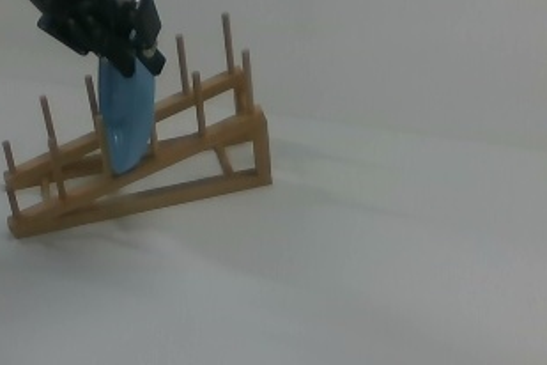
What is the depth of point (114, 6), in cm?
99.0
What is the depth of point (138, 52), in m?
1.036
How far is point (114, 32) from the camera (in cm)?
101.3
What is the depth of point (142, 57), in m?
1.045
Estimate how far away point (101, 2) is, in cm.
98.8
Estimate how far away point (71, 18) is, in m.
1.017
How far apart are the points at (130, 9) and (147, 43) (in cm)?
4.9
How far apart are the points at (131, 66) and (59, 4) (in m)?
0.144
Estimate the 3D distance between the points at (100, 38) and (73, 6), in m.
0.099
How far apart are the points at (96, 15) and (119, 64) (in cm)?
8.9
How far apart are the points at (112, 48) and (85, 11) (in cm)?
7.2
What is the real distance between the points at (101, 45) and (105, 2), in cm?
8.1
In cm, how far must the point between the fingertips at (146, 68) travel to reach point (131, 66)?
1.8
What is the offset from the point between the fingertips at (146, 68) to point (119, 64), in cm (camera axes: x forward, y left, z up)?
-0.3, 2.7, 0.3
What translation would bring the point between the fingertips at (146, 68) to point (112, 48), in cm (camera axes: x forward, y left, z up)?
-1.0, 3.4, 1.9
